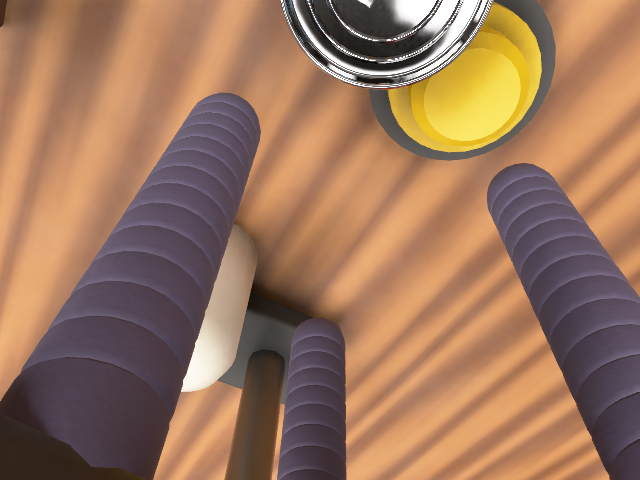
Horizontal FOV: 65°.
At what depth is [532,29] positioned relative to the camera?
0.577 ft

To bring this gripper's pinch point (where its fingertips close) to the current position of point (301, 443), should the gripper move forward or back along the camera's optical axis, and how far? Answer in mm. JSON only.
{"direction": "back", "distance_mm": 19}

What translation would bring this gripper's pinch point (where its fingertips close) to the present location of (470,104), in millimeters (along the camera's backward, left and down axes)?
(-31, -42, -40)

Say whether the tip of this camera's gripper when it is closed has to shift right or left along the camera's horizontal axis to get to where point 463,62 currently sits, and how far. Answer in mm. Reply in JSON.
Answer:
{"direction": "right", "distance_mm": 37}

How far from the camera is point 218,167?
0.289 ft

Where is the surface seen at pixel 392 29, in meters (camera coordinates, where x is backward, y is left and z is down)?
(-0.121, -0.018, -0.051)

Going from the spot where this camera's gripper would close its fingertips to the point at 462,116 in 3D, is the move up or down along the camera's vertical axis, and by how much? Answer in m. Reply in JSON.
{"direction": "up", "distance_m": 0.037}

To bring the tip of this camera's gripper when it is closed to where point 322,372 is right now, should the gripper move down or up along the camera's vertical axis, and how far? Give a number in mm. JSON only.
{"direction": "down", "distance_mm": 43}

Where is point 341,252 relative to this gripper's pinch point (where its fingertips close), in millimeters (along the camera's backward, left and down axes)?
(-109, -1, 12)

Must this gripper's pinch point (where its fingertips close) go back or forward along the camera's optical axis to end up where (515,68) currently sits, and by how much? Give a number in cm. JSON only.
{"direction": "forward", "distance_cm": 2.3}

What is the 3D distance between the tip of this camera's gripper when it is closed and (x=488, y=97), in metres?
0.07

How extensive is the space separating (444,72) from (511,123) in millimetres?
41

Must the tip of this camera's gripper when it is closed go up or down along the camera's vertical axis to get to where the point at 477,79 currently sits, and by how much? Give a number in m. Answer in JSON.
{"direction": "up", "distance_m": 0.047}

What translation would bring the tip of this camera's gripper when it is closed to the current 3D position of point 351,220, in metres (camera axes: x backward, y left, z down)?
(-0.098, -0.005, -0.003)

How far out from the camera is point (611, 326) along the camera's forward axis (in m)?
0.08

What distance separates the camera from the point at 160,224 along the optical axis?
0.07 meters

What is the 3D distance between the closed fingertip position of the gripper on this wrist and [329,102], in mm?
82

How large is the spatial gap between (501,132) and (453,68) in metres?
0.04

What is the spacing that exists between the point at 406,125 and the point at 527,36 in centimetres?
5.0

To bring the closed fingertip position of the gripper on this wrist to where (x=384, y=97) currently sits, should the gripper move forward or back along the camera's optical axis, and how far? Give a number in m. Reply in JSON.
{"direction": "forward", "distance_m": 0.052}
